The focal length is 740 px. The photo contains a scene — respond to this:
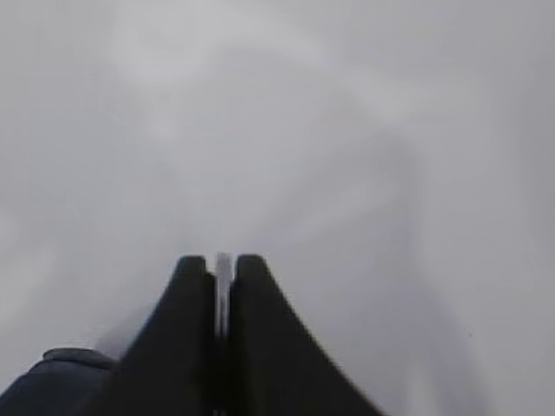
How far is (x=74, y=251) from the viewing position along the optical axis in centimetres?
32.5

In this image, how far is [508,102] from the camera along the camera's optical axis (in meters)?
0.32

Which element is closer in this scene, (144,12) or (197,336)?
(197,336)

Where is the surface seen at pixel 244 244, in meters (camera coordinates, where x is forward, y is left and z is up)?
(0.314, 0.014, -0.015)

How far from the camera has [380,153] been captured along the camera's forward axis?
12.51 inches

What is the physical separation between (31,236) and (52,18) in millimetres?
112

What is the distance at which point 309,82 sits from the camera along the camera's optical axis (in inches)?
13.07

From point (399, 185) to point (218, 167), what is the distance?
78mm

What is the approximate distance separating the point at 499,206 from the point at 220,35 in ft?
0.48

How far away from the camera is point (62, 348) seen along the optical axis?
31.1cm

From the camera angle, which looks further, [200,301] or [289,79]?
[289,79]

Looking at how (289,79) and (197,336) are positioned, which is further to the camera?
(289,79)

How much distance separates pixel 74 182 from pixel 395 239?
145 millimetres

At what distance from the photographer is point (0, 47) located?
35.9 cm

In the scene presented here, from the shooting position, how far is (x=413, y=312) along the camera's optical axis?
0.30 m

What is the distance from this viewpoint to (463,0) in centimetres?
33.3

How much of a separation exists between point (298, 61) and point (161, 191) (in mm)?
86

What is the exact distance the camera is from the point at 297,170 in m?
0.32

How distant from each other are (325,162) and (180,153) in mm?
65

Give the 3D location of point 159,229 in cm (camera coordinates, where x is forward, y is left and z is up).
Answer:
(32.2, 5.1, -0.9)

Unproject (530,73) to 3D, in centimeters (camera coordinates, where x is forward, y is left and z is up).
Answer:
(31.8, -10.6, 5.7)
